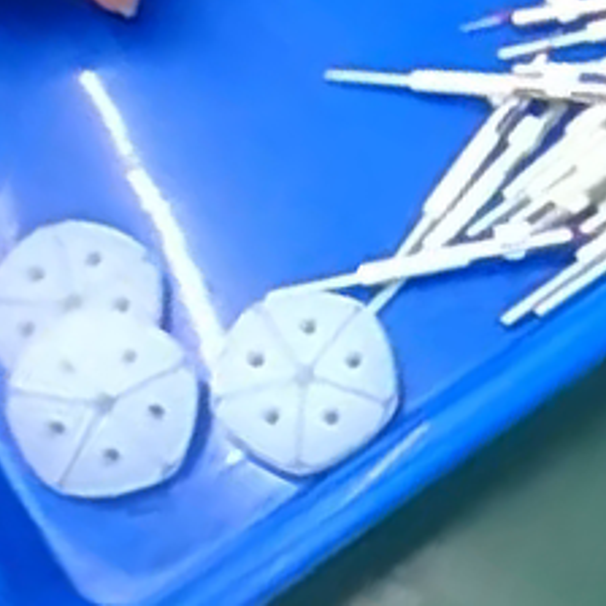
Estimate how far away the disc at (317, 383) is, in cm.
34.2
